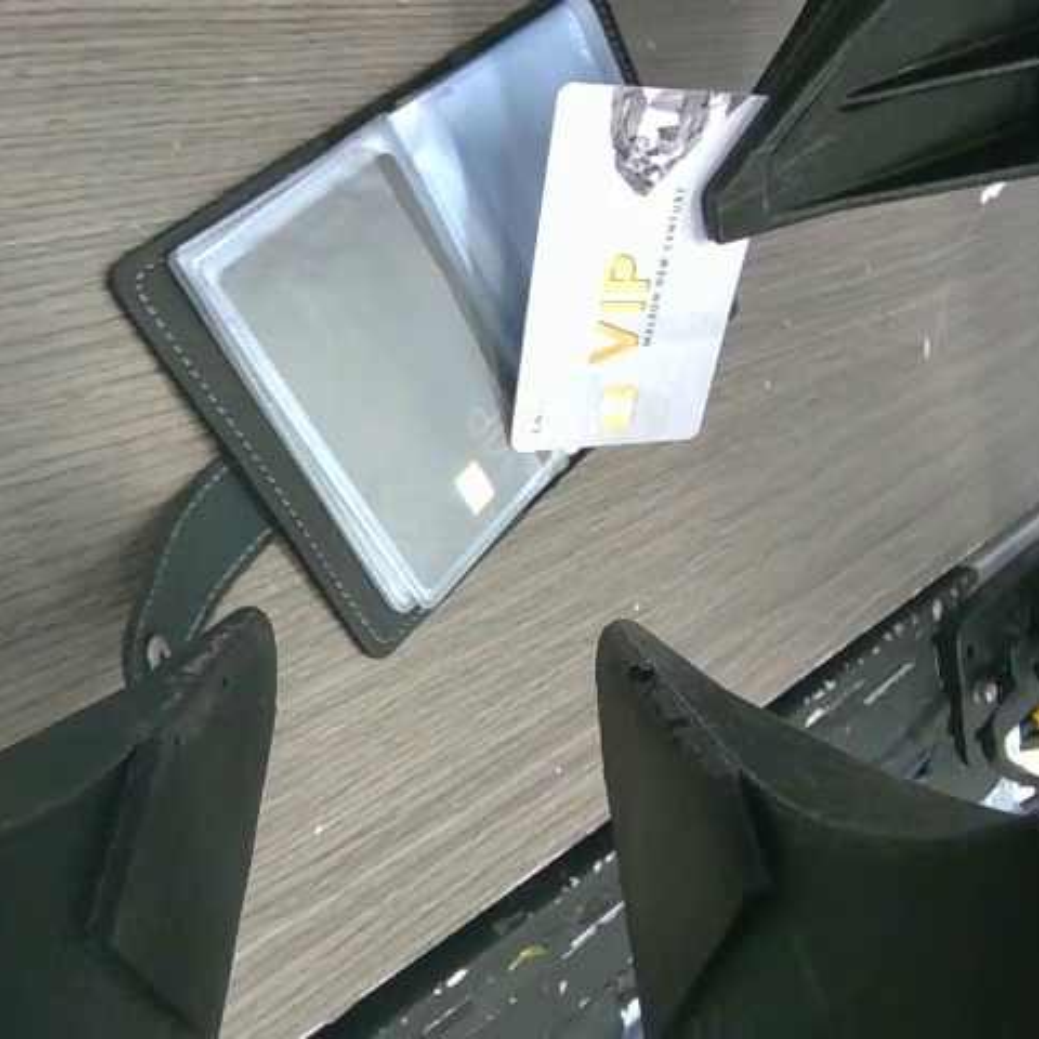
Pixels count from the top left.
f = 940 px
Lengthwise, the white credit card marked VIP at <635, 280> comes in at around 8.5cm.
